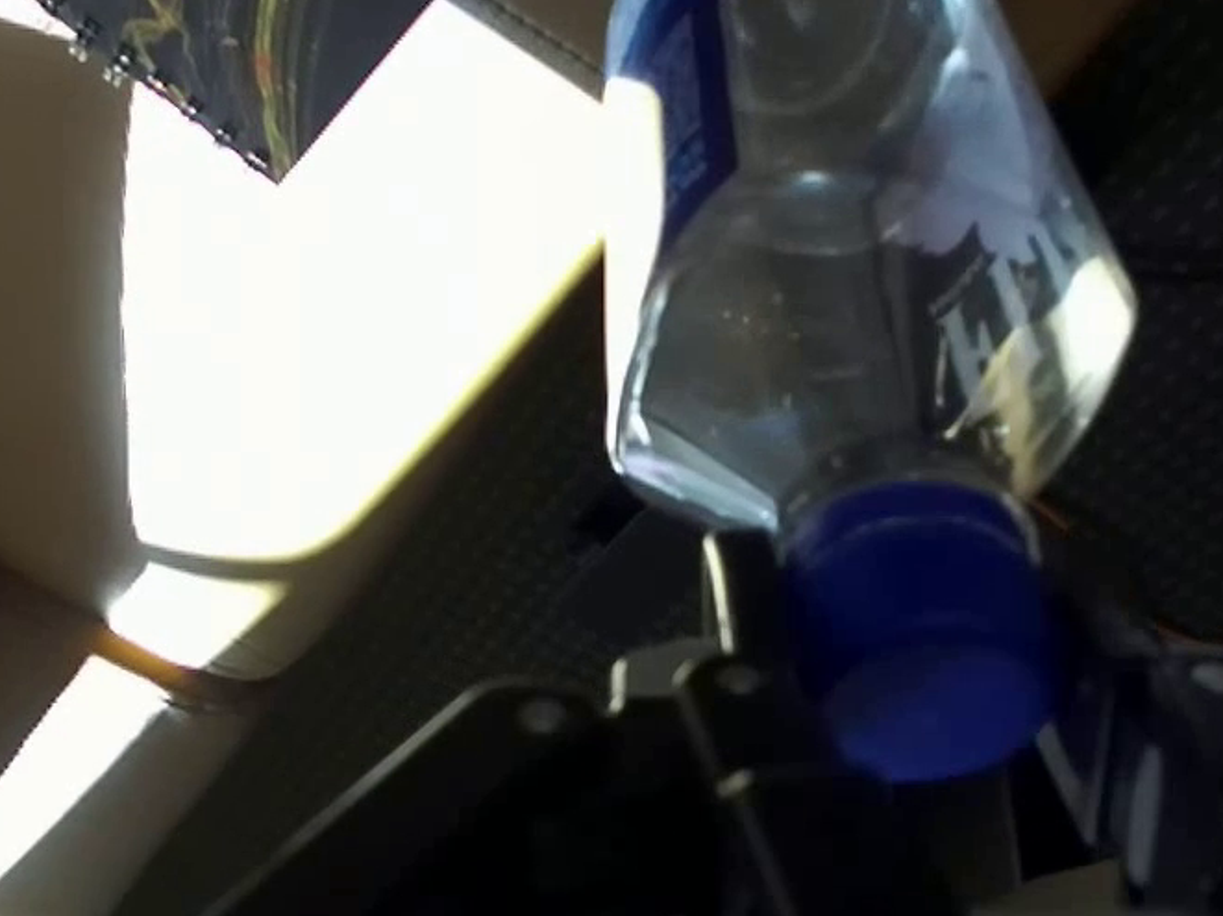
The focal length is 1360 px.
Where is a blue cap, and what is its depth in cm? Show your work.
Pixel: (929, 650)
Edge pixels: (875, 486), (970, 772)
Apparent size = sqrt((970 - 875)^2 + (772 - 486)^2) = 301 px
True size: about 3.5 cm
Distance = focal length * true size / apparent size = 1360 * 3.5 / 301 = 15.8 cm
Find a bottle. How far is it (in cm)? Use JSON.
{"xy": [872, 304], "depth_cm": 17.7}
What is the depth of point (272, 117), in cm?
29.9
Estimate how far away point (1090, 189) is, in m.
1.049
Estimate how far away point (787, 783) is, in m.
0.103
